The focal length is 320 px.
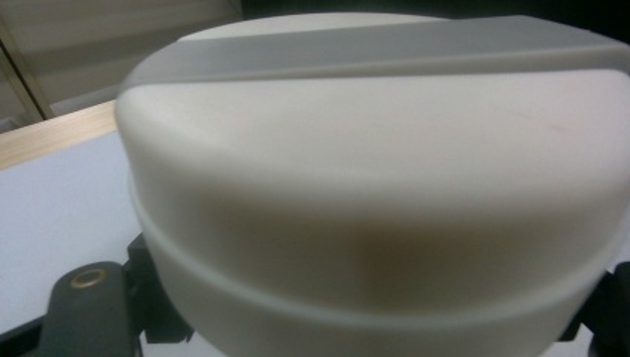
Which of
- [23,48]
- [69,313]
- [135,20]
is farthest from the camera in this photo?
[135,20]

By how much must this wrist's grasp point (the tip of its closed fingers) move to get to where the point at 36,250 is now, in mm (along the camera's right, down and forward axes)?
(-160, 31, 59)

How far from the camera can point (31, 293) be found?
0.154 meters

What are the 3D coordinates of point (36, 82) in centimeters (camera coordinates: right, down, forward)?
(-95.0, -32.8, 109.1)

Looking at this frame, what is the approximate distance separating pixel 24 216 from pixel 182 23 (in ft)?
4.611

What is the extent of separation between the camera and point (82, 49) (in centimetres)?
114.8

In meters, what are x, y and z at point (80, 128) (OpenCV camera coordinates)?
(-0.222, -0.048, 0.303)

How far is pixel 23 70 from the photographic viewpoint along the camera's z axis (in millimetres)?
1051

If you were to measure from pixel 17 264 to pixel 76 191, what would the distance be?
5.6cm

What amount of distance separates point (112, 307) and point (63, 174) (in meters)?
0.212

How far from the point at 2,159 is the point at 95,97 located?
3.869ft

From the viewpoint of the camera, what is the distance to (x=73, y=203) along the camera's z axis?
0.200 m

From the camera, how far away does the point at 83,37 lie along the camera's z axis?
3.732ft

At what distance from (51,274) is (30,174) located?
9.6cm

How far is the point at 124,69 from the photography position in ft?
4.178

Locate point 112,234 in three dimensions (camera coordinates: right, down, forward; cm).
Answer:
(-11.6, 3.2, 18.3)

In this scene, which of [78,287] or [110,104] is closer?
[78,287]

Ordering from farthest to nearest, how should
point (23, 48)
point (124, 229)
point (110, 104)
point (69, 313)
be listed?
point (23, 48), point (110, 104), point (124, 229), point (69, 313)

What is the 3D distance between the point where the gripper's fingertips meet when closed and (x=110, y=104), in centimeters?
33.0

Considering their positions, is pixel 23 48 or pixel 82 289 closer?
pixel 82 289

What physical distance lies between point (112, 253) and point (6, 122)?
1488mm

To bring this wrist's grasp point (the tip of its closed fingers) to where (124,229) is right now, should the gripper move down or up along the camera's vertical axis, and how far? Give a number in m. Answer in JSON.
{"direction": "down", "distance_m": 0.022}

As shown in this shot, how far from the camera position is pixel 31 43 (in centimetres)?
104.2

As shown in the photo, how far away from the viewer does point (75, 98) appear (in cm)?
119.4

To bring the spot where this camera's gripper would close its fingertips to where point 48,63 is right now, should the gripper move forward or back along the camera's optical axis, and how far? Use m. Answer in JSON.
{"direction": "forward", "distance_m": 0.978}

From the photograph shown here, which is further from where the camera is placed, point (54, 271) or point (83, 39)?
point (83, 39)

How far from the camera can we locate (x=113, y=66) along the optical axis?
1242mm
